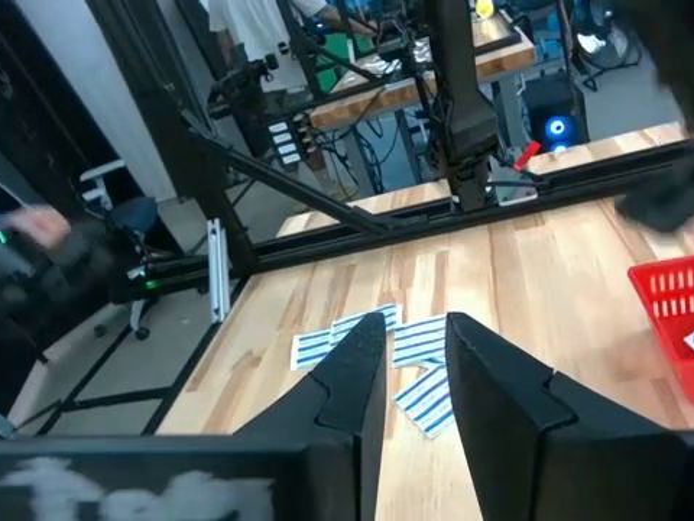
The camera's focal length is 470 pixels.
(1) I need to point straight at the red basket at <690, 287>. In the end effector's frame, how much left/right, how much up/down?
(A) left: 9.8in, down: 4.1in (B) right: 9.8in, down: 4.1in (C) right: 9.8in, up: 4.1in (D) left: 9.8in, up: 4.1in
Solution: (B) right: 9.8in, down: 4.1in
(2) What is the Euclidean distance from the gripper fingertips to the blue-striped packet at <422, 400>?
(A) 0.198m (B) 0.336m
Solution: (B) 0.336m
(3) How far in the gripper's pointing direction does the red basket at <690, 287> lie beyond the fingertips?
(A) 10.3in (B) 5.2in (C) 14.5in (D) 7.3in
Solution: (A) 10.3in
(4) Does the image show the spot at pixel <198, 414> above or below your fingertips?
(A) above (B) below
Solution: (B) below
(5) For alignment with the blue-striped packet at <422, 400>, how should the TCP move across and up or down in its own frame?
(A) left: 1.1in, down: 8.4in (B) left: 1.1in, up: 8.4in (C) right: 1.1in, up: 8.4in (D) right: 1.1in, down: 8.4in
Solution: (D) right: 1.1in, down: 8.4in
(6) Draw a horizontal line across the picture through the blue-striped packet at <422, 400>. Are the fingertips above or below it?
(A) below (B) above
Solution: (B) above
